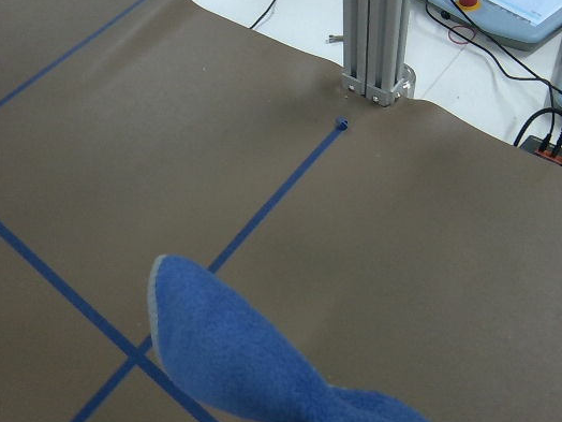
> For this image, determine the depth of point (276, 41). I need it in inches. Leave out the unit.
26.0
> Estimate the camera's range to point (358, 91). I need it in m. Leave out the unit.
0.580
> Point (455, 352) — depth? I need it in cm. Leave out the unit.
41.7
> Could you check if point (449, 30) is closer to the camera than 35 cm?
No.
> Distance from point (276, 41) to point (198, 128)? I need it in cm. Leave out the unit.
17.3
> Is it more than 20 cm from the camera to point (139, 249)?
Yes.
